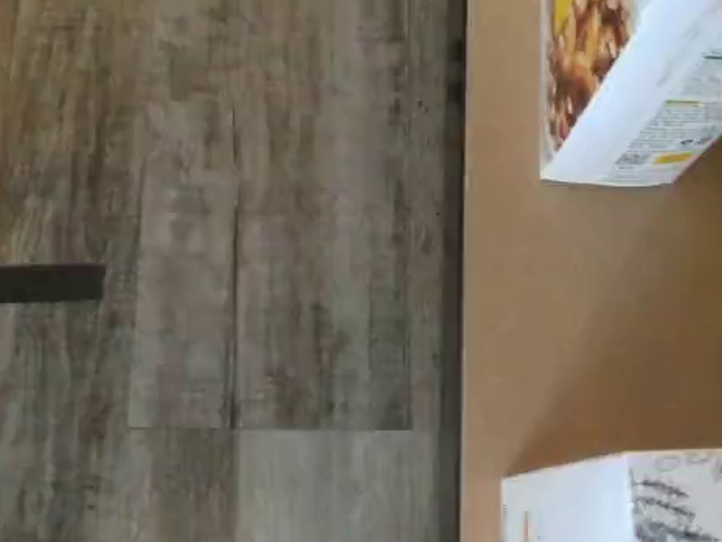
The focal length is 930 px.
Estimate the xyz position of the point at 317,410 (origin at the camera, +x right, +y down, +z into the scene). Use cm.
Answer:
(-2.1, 6.8, 45.1)

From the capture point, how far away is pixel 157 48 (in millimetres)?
498

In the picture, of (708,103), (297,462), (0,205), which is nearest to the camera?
(708,103)

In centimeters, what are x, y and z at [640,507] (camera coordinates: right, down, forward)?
(5.9, 5.0, 19.3)

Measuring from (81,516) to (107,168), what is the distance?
171 millimetres

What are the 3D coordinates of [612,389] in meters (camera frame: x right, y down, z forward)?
(0.104, 0.049, 0.381)

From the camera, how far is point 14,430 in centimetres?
44.6

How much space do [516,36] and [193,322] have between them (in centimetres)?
20.3

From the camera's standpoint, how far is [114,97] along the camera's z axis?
0.49m

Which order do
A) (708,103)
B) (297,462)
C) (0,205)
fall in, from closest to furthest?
(708,103) < (297,462) < (0,205)

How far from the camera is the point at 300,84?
1.622 ft

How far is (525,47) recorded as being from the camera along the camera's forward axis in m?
0.42

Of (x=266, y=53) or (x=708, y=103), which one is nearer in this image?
(x=708, y=103)

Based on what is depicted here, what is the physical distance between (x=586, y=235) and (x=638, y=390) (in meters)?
0.07

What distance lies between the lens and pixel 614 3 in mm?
295

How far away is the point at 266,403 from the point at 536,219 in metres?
0.16

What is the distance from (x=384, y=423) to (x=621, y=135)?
18.2cm

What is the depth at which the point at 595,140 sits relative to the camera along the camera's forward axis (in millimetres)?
354

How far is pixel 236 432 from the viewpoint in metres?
0.45

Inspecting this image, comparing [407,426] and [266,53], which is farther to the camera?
[266,53]

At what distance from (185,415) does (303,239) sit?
0.10 metres

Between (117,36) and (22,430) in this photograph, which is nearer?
(22,430)

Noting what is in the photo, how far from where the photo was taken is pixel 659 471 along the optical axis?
0.20 meters
